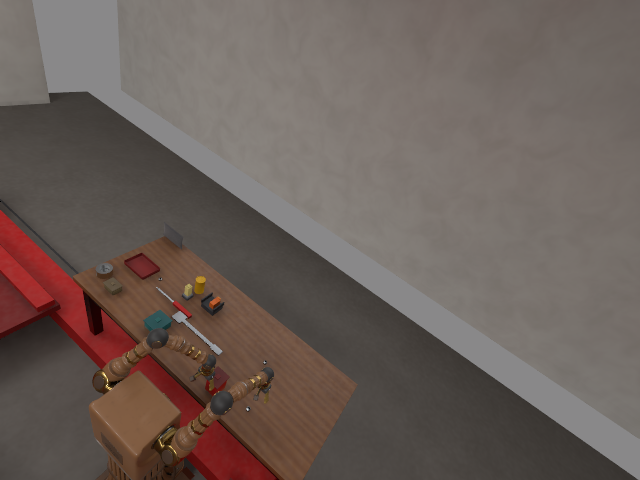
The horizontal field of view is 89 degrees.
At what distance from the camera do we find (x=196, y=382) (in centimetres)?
198.9

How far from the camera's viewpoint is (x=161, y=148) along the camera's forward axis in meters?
5.481

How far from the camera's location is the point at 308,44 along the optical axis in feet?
13.919

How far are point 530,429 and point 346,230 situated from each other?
10.929 ft

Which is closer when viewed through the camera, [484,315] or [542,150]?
[542,150]

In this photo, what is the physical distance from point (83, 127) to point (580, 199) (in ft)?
22.691

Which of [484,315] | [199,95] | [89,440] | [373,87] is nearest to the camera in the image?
[89,440]

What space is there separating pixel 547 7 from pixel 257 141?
154.78 inches

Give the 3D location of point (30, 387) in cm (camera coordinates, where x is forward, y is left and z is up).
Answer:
(244.3, 218.4, -111.3)

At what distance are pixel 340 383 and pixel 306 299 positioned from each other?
1751mm

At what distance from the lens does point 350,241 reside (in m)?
5.143

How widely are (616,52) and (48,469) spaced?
17.965 feet

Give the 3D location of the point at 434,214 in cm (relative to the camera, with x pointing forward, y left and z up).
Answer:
(426.8, -150.9, 33.6)

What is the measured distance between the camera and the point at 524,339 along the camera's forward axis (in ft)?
14.126

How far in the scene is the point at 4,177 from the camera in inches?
153.28

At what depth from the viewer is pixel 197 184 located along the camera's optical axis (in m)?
5.047

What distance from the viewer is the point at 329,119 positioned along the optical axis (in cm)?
450.6

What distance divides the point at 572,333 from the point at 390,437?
2691 mm

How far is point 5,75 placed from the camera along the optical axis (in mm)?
4764

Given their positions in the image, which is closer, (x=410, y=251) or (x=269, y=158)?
(x=410, y=251)

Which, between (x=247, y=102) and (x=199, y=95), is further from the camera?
(x=199, y=95)

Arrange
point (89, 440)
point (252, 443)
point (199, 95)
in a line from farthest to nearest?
point (199, 95), point (89, 440), point (252, 443)

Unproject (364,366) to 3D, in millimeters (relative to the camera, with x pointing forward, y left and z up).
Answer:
(3542, -487, -1383)
